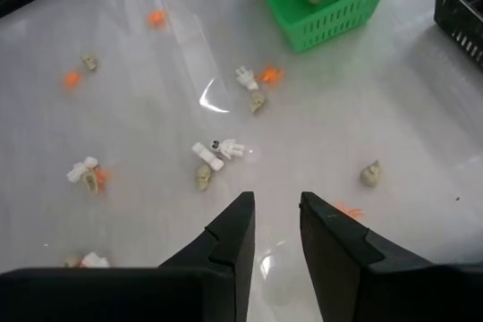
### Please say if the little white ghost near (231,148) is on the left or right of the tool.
Left.

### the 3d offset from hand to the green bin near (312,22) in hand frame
43 millimetres right / 81 millimetres up / 206 millimetres forward.

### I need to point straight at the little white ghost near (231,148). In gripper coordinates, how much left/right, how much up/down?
35 millimetres left / 36 millimetres down.

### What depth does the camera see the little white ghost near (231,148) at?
Around 288 millimetres.

